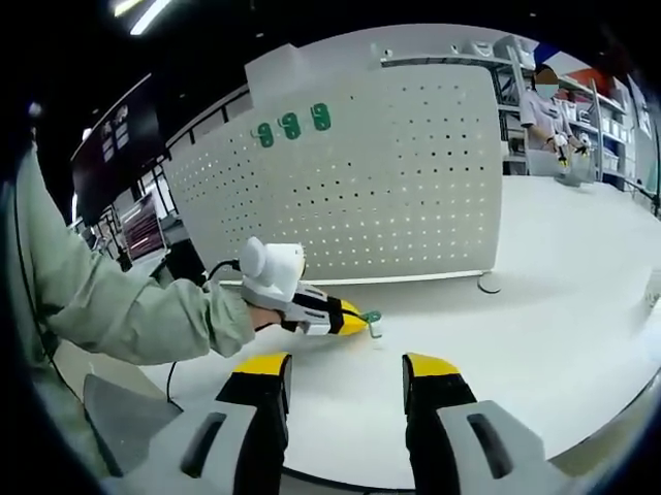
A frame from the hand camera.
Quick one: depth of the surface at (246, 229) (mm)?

426 millimetres

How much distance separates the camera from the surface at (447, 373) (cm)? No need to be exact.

7 centimetres

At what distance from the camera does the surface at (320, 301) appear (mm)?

301 millimetres

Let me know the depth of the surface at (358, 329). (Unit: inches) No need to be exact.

12 inches

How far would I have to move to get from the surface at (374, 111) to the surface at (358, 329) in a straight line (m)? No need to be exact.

0.32 metres

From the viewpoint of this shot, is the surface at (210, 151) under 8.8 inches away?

no

